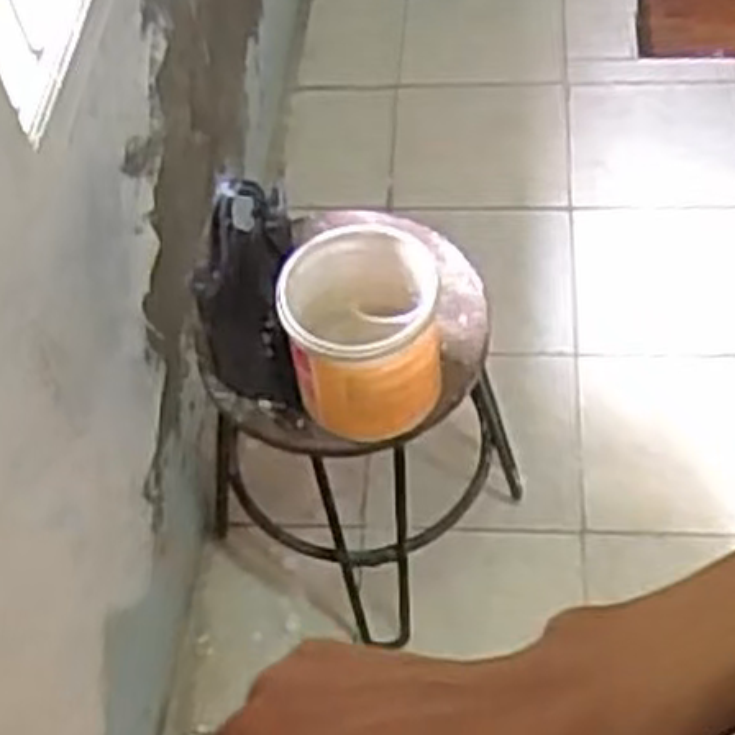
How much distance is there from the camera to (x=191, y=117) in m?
1.719

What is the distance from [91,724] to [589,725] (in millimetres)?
1074

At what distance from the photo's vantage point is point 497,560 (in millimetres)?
1685

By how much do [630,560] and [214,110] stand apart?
861 millimetres

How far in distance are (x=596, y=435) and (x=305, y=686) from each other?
5.038ft

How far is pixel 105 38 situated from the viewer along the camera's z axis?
1.351 meters

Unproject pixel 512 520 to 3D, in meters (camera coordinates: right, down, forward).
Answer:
(0.198, 0.209, 1.732)

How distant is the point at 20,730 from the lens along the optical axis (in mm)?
1141

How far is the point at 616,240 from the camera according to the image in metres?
2.028

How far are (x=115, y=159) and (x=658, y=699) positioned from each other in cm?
116.2

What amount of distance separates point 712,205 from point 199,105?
33.60 inches

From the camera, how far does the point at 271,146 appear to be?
203.0cm

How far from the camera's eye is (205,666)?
1602mm

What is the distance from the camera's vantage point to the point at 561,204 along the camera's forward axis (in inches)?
82.82

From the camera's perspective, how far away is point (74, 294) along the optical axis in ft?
4.219

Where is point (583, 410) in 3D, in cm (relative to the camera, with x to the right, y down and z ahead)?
(31.7, 6.3, 185.5)

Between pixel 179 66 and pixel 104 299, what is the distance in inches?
17.22

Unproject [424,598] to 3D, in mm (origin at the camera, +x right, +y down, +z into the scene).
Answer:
(72, 294, 1620)
